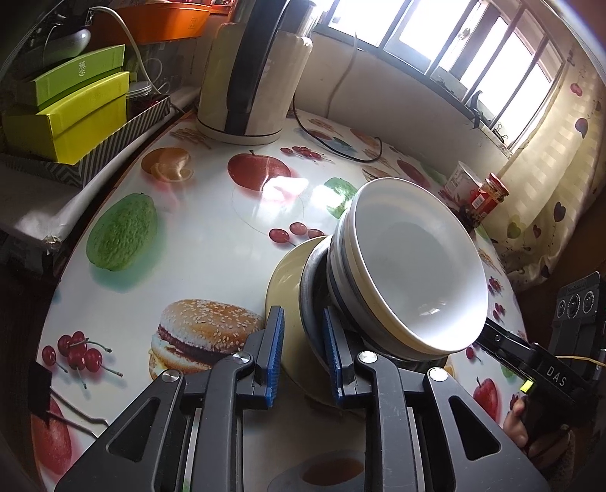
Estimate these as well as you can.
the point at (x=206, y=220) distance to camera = 0.209 metres
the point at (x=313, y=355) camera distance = 0.142 metres
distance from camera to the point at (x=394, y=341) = 0.091 metres
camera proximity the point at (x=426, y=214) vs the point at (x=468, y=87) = the point at (x=426, y=214)
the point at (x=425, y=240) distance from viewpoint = 0.151 metres
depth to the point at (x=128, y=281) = 0.150 metres
